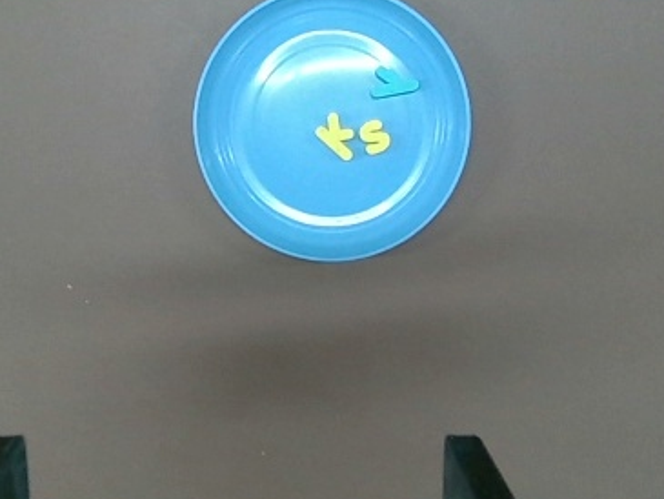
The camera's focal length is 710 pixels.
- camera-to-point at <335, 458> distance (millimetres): 572
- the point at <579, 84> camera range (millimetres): 520
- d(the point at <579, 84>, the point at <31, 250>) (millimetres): 433
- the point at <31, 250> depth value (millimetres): 538
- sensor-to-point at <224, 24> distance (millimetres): 507
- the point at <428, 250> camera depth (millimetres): 542
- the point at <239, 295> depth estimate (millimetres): 546
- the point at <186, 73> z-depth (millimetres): 513
